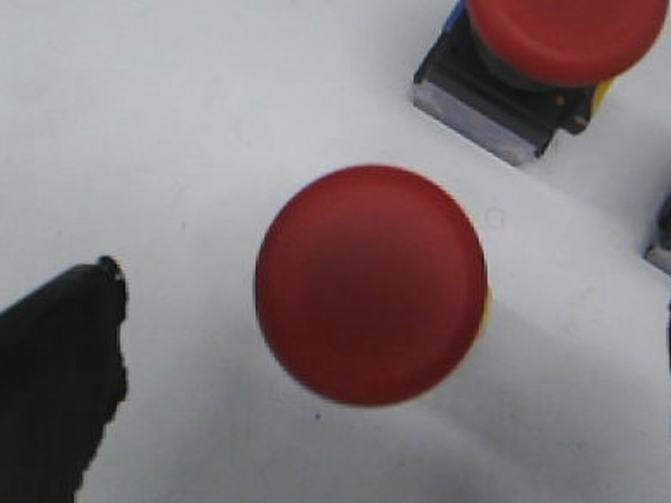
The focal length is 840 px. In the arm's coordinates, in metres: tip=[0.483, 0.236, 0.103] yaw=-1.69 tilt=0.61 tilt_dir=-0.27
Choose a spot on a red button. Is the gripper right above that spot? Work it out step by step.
Red button: pixel (373, 289)
Spot straight below the gripper: (387, 365)
Offset right in the picture ~ -0.003 m
Offset up in the picture ~ 0.012 m
Picture right, in the arm's axes = (cos(yaw), sin(yaw)) = (cos(-1.69), sin(-1.69)) = (-0.119, -0.993)
Picture up, in the arm's axes = (-sin(yaw), cos(yaw)) = (0.993, -0.119)
Move = offset right * picture right + offset up * picture up = -0.003 * (-0.119, -0.993) + 0.012 * (0.993, -0.119) = (0.012, 0.002) m
New position = tip + move = (0.483, 0.236) + (0.012, 0.002) = (0.495, 0.238) m
Length of the move = sqrt(0.012**2 + 0.002**2) = 0.012 m
Lined up (within 0.02 m)? 0.012 < 0.02, so yes
